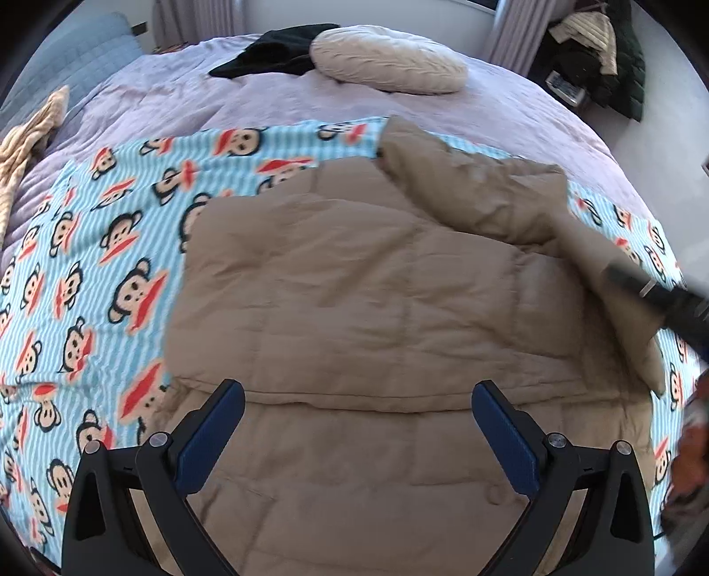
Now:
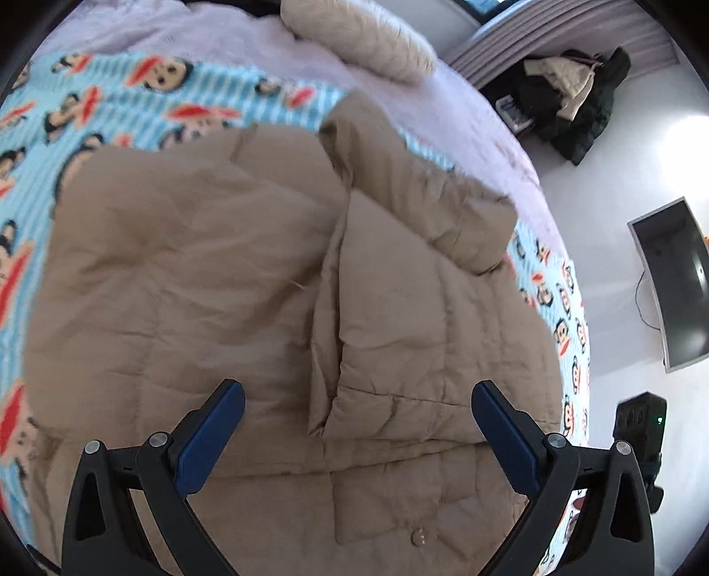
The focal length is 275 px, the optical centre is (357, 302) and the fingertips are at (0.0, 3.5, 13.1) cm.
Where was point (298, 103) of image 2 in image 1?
[355, 138]
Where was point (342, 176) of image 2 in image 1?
[397, 184]
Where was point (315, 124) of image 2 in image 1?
[372, 151]
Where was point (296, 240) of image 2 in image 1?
[367, 233]
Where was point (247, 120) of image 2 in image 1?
[318, 161]
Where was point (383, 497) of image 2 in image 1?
[460, 445]
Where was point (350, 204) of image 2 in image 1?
[407, 203]
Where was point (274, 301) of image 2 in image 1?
[355, 275]
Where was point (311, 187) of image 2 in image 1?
[372, 197]
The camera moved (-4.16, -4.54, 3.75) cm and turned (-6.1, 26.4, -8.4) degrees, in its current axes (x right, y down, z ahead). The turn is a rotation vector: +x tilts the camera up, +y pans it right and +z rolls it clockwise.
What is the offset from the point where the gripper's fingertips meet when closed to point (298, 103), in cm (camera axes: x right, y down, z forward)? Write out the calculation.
Same point in image 1: (355, 138)
Lens distortion: too large to triangulate
Estimated depth ≈ 22.5 cm
Right of the camera ≈ -6.1 cm
Down from the camera ≈ -20.7 cm
From the fingertips = (right, down, depth) − fingertips = (-6.1, -20.7, 22.5) − (0.0, 3.5, 13.1) = (-6.1, -24.2, 9.4) cm
Is that point where the fingertips would close? no
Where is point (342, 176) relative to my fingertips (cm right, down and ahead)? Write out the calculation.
Same point in image 1: (397, 184)
Lens distortion: too large to triangulate
Estimated depth ≈ 18.7 cm
Right of the camera ≈ -1.1 cm
Down from the camera ≈ -9.3 cm
From the fingertips = (right, down, depth) − fingertips = (-1.1, -9.3, 18.7) − (0.0, 3.5, 13.1) = (-1.1, -12.8, 5.6) cm
Is that point where the fingertips would close? no
